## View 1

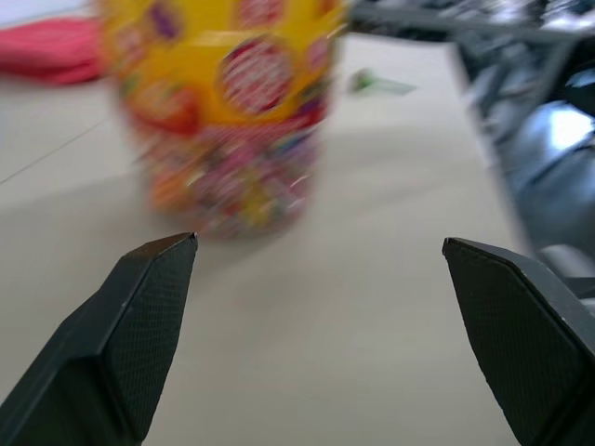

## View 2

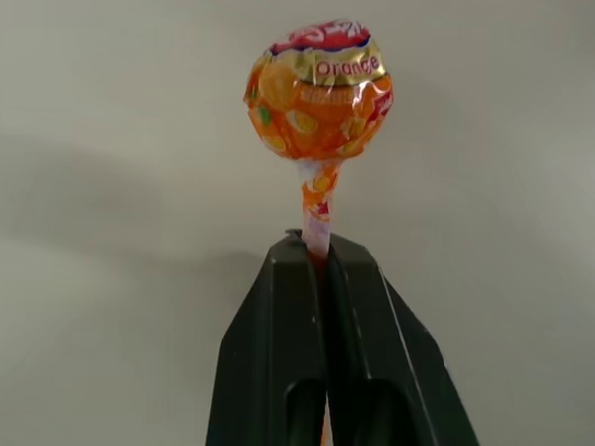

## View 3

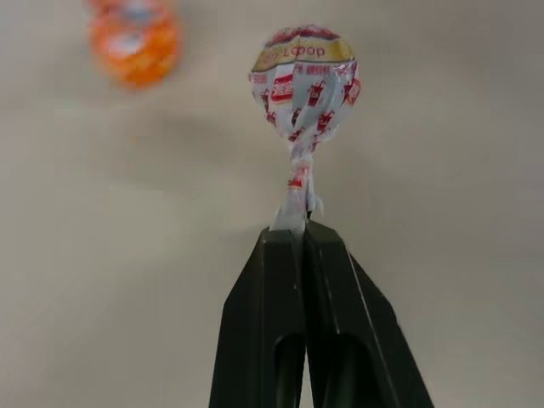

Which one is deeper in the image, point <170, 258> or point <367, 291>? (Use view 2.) Point <170, 258>.
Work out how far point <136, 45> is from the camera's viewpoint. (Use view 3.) Approx. 131 mm.
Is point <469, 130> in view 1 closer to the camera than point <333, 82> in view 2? No.
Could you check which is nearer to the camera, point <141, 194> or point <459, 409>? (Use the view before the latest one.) Point <459, 409>.
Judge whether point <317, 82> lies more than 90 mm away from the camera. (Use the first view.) Yes.
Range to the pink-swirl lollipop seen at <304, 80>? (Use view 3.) Approx. 104 mm.
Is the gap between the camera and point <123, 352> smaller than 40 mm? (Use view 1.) No.
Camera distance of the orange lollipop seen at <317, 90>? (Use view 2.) Approx. 74 mm.
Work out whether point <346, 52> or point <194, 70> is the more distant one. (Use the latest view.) Point <194, 70>.
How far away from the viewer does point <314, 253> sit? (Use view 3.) Approx. 73 mm.
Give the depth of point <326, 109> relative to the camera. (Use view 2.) Approx. 74 mm.
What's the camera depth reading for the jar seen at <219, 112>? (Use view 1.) Approx. 187 mm.
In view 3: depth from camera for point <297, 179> Approx. 100 mm.
